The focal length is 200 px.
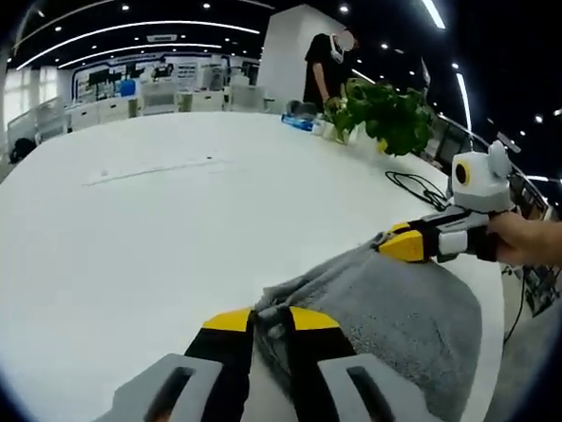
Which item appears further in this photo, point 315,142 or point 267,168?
point 315,142

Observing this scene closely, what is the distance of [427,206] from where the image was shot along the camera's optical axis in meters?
0.425

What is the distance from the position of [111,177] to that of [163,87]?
2439 millimetres

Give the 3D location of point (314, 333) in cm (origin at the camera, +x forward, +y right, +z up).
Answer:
(7.8, 1.5, -5.5)

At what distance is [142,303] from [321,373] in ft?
0.450

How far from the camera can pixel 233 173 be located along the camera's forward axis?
319 mm

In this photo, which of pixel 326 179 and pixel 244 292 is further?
pixel 326 179

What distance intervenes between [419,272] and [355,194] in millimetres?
220

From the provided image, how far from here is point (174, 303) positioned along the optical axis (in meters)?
0.125

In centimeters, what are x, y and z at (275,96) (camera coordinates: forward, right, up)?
(297.8, -8.3, 191.2)

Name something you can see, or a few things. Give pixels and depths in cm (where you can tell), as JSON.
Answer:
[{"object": "white table", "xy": [122, 234], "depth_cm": 16.2}, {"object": "grey towel", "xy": [407, 310], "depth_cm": 12.0}, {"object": "white pillar", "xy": [290, 47], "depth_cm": 248.8}, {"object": "leafy green plant", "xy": [385, 110], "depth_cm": 48.9}, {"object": "black cable", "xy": [418, 187]}]

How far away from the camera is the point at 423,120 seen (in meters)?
0.469

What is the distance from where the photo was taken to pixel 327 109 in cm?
63.6

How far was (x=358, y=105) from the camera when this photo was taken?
0.525 m

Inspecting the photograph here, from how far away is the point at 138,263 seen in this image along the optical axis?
0.142 metres

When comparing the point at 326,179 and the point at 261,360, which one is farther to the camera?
the point at 326,179

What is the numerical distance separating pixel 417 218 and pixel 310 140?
432mm

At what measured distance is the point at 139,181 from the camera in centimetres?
24.7
